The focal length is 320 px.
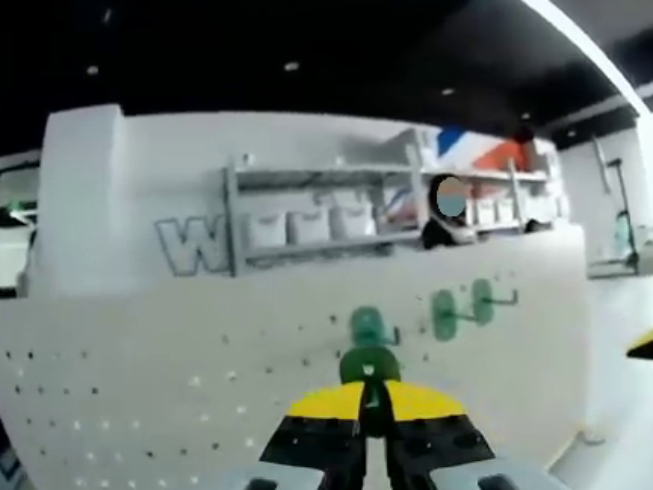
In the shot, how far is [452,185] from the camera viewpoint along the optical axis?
1.668 metres

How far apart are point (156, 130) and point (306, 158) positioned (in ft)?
4.612

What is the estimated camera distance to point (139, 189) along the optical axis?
232.2cm

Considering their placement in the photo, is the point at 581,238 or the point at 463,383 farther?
the point at 581,238

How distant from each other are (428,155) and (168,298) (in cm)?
288.9

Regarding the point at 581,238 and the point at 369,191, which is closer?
the point at 581,238

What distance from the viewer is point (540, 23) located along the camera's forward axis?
1.807m

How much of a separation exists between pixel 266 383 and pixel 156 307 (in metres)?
0.088

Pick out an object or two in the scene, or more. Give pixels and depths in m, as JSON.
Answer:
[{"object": "white pegboard", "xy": [183, 392], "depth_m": 0.182}, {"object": "small green hook", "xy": [369, 366], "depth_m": 0.120}]

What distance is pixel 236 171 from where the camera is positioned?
6.731ft

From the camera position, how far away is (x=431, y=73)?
2.491 m

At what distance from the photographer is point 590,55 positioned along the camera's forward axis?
5.636 ft

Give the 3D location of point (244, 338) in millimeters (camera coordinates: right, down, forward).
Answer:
(-55, 61, 201)

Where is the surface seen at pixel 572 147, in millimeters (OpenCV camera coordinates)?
(3740, -1501, 3719)

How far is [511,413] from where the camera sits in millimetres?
285

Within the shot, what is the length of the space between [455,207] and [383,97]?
1.649 meters

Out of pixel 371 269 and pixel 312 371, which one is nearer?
pixel 312 371

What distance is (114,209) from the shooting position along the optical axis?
2.106m
